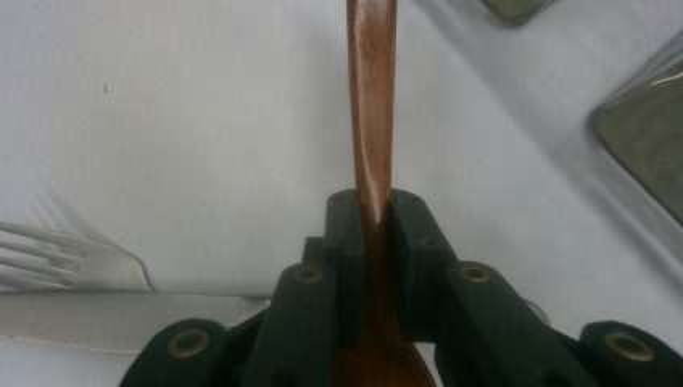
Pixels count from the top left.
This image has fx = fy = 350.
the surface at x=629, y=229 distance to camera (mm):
143
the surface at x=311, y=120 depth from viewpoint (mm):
148
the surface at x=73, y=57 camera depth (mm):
151
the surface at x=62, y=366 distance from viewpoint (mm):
132
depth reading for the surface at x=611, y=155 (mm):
146
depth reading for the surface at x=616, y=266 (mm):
141
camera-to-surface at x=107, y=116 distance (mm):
147
